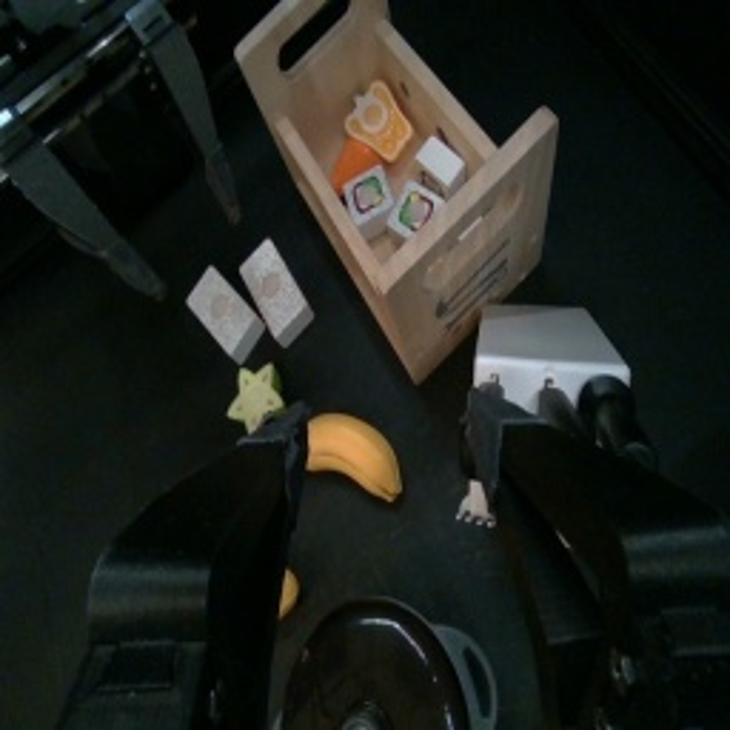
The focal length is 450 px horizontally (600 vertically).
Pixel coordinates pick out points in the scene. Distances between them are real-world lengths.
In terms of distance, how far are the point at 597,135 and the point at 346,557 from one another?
1.099ft

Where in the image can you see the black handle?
[620, 423]

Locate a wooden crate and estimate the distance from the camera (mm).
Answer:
(397, 158), 398 mm

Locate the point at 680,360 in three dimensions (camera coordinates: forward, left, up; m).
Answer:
(0.318, -0.225, 0.001)

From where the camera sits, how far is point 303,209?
440 mm

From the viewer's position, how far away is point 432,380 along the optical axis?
363 millimetres

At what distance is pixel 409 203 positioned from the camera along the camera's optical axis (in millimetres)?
369

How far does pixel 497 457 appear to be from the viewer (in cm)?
12.3

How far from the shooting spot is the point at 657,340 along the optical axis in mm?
326

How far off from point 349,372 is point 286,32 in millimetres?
204

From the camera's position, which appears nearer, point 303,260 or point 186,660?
point 186,660

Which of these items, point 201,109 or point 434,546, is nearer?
point 201,109

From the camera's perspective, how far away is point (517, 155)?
25.2 centimetres

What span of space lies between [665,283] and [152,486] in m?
0.445

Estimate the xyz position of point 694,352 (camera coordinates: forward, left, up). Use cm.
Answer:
(31.7, -23.4, 0.5)

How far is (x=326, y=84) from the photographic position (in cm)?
38.5

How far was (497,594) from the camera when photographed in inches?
12.27

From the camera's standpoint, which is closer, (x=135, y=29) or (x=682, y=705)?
(x=682, y=705)

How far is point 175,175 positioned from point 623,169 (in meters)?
0.444
